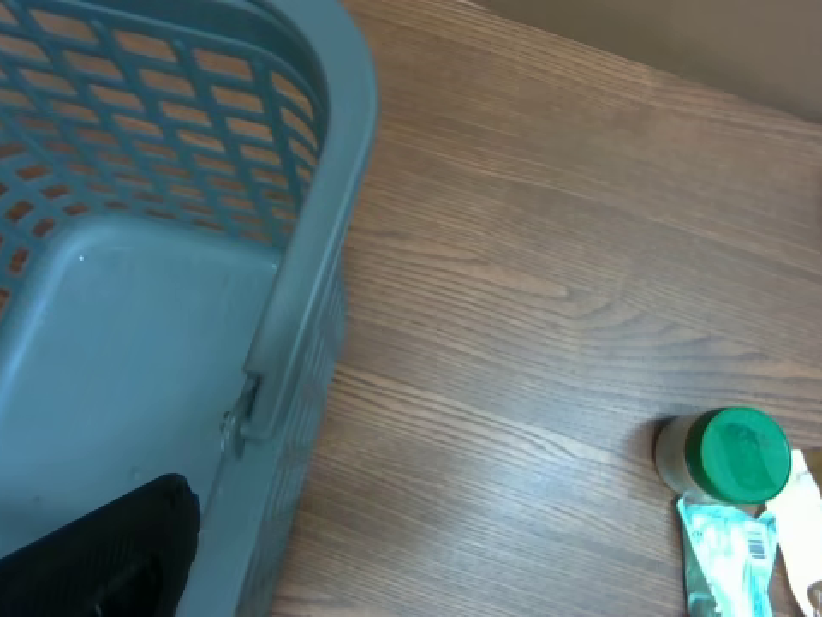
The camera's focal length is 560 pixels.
Question: Does dragging the jar rightward take it away from the middle of the image?
Answer: yes

Question: The jar gets reached by a sideways scan starting at the image centre if the scan goes which way, right or left?
Answer: right

